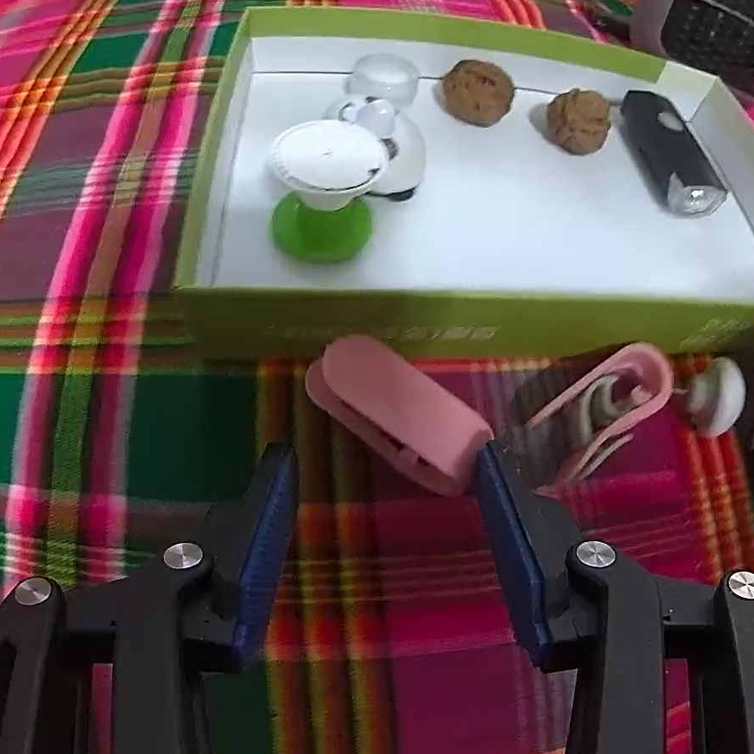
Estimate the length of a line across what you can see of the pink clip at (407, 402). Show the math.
Physical size ≈ 2.2 cm
Edges: (372, 450), (427, 375)
Apparent size = sqrt((427 - 372)^2 + (450 - 375)^2) = 93 px
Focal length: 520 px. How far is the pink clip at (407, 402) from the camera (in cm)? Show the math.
Distance = focal length * physical size / apparent size = 520 * 2.2 / 93 = 12.3 cm
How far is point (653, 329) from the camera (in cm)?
14.2
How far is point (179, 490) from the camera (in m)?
0.124
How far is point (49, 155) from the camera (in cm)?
17.7
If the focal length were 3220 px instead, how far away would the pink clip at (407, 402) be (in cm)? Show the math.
Distance = focal length * physical size / apparent size = 3220 * 2.2 / 93 = 76.2 cm
